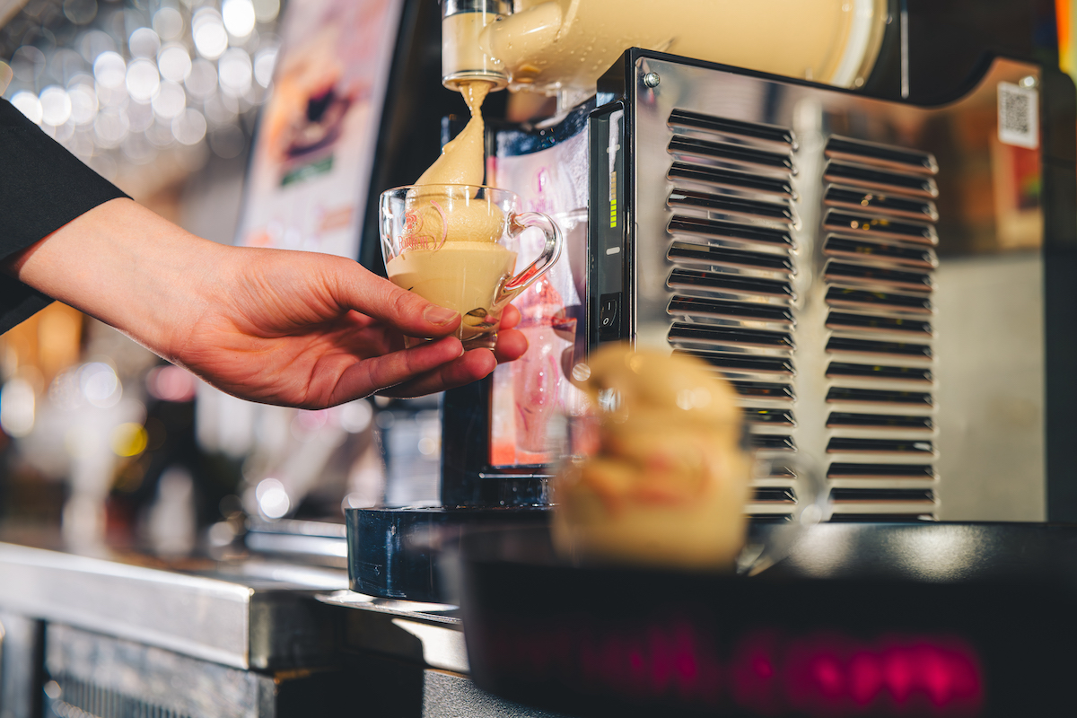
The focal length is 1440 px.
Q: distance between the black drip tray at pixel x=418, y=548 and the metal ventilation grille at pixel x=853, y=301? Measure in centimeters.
About 32.3 centimeters
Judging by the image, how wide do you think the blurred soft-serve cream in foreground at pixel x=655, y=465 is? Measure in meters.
About 0.079 meters
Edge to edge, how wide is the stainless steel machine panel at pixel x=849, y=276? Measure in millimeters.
About 277 millimeters
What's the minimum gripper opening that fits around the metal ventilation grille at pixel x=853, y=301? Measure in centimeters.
About 17.5 centimeters
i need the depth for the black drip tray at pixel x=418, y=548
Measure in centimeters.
About 83.3 centimeters
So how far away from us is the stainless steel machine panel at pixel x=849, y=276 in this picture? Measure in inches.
About 36.4 inches
